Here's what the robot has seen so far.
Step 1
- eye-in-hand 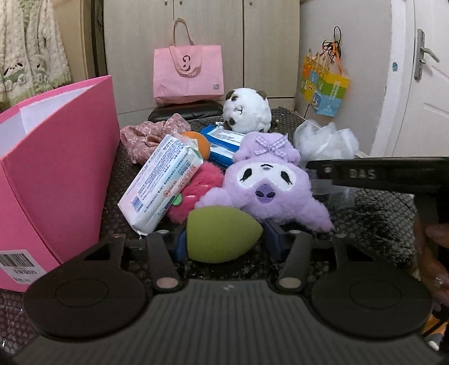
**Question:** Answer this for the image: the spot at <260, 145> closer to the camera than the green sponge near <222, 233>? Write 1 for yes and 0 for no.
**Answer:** 0

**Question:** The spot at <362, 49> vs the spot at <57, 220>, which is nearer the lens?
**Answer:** The spot at <57, 220>

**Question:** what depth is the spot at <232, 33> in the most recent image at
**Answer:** 886 millimeters

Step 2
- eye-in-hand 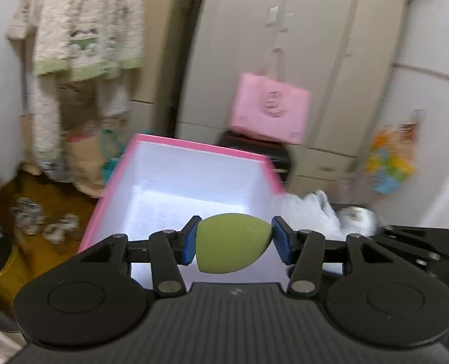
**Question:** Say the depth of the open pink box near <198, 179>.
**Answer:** 373 millimeters

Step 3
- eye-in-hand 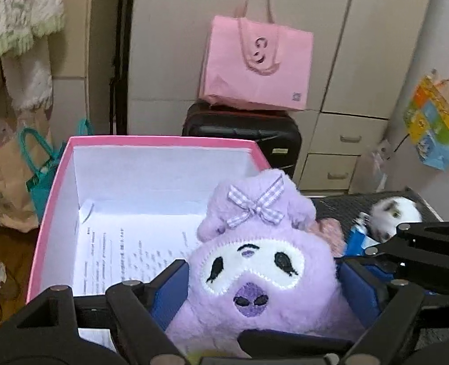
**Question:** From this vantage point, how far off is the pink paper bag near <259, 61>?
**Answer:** 933 millimeters

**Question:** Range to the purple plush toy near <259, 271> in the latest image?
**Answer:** 138 millimeters

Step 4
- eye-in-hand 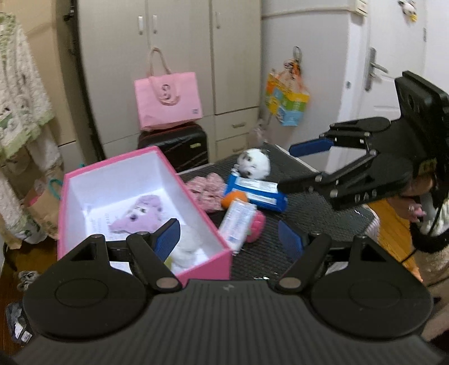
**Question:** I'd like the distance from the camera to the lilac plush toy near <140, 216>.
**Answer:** 337 millimeters

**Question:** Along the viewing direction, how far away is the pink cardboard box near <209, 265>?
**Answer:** 204 millimeters

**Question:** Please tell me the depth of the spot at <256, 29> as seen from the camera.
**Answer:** 1070 millimeters

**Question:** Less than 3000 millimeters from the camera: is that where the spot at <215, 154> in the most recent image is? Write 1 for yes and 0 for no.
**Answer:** 1

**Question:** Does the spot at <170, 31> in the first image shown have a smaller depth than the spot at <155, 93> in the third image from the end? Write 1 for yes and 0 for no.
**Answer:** 1

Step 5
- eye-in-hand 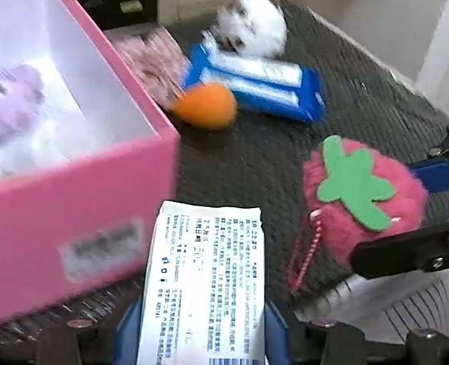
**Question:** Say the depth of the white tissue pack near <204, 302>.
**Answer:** 144 millimeters

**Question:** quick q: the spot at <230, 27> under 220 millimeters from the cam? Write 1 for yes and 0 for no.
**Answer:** 0

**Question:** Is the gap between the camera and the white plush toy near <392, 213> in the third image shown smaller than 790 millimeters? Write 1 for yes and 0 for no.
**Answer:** 1

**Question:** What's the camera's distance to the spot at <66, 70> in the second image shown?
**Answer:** 572 millimeters

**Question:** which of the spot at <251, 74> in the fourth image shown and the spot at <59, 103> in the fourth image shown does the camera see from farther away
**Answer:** The spot at <251, 74> in the fourth image shown

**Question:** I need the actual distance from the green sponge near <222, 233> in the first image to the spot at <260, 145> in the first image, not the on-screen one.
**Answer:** 98 millimeters

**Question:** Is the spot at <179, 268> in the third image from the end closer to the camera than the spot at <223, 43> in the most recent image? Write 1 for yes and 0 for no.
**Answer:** 1

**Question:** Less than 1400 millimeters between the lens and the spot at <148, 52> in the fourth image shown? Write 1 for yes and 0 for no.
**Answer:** 1

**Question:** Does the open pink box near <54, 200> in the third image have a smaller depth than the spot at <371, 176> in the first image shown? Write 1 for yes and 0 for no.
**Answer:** 0

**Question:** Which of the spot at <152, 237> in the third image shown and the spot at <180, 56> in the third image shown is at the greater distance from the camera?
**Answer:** The spot at <180, 56> in the third image shown

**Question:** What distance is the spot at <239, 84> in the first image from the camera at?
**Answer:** 1051 millimeters

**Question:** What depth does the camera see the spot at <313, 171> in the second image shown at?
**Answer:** 1270 millimeters

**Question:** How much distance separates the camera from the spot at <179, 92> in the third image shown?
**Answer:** 1070 millimeters

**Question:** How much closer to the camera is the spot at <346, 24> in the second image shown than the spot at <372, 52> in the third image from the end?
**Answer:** 291 millimeters

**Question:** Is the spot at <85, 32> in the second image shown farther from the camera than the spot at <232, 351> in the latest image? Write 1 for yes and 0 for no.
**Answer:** 1

